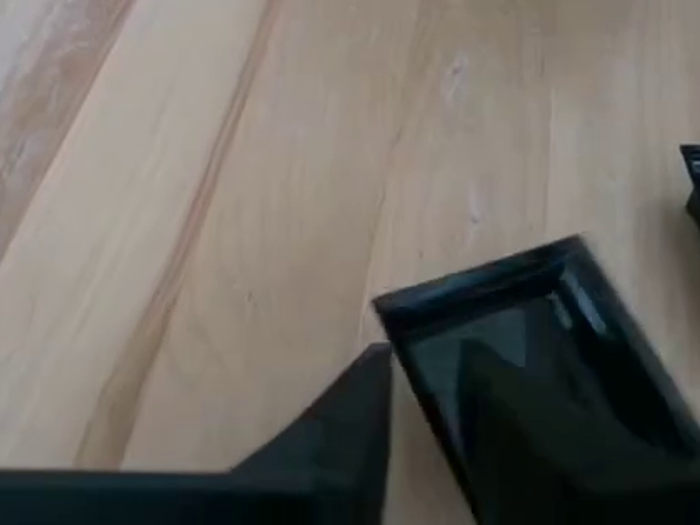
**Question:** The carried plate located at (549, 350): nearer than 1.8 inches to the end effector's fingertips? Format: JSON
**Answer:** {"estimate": true}

